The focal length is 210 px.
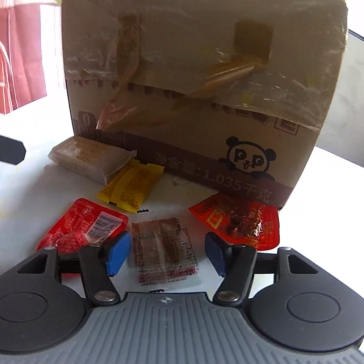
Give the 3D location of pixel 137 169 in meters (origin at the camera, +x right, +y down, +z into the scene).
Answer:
(-0.048, -0.013, 0.224)

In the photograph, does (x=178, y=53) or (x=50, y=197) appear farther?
(x=50, y=197)

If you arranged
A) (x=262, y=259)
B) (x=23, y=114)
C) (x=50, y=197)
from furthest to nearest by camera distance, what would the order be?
(x=23, y=114) → (x=50, y=197) → (x=262, y=259)

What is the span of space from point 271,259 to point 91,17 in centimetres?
25.8

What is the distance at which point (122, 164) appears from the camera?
0.738 ft

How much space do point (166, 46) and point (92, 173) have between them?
14.9 centimetres

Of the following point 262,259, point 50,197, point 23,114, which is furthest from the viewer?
point 23,114

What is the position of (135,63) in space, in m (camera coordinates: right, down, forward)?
(-0.042, -0.111, 0.169)

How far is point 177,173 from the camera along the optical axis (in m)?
0.232

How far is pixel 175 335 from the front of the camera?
4.2cm

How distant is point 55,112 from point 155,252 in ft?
1.265

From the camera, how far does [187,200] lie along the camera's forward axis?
0.210m

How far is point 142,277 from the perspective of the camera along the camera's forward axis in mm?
143

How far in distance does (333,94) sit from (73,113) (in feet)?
0.977

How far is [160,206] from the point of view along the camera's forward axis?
0.656ft

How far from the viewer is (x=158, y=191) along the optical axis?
0.216m

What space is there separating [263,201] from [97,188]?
0.174 m

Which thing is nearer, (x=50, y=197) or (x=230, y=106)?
(x=230, y=106)

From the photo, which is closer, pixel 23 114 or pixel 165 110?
pixel 165 110

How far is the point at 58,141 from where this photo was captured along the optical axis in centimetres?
28.2

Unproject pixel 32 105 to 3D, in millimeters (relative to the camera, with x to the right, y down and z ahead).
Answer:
(-386, -203, 416)

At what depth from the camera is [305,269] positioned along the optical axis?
71mm

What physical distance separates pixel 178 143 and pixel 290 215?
14.3 cm
